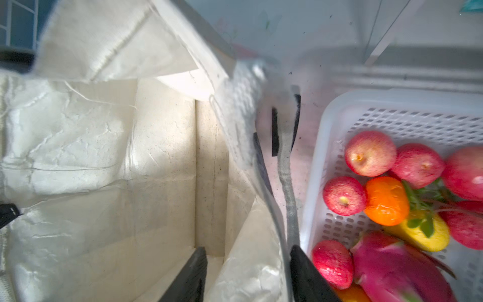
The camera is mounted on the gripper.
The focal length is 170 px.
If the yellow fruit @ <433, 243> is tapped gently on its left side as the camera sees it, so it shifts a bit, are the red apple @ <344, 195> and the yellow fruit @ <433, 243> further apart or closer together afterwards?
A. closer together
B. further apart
B
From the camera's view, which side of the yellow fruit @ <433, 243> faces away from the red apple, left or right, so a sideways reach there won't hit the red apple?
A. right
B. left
A
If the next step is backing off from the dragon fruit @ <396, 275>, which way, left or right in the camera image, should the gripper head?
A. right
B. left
B
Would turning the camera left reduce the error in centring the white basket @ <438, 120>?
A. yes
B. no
B
